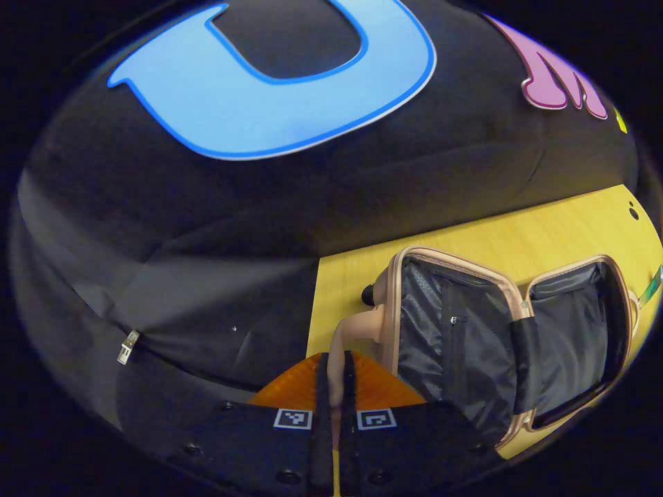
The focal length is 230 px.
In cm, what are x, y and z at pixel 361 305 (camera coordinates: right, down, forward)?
(6.2, 13.3, 43.9)

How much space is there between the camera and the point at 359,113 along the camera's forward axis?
0.168 m

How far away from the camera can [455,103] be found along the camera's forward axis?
15.6 centimetres

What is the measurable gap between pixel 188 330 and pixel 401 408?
53.1cm

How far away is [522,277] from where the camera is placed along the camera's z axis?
31.0 cm

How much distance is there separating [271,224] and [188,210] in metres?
0.135

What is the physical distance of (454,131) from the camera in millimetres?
191

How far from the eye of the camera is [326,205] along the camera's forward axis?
31.5 centimetres

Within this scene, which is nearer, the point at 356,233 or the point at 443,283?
the point at 443,283

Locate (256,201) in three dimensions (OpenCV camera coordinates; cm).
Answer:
(-10.1, -7.2, 28.1)

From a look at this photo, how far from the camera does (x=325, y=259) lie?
0.559 metres

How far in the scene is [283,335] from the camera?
55.9 cm

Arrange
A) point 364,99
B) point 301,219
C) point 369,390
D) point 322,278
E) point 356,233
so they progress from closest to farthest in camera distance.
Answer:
1. point 369,390
2. point 364,99
3. point 301,219
4. point 356,233
5. point 322,278

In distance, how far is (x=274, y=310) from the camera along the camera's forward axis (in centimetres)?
56.8

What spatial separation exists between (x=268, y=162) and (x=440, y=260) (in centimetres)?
21.9

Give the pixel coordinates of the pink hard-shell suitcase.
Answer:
(496, 331)

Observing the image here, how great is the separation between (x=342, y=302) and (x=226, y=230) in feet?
0.946

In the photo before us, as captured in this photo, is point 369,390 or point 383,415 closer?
point 383,415
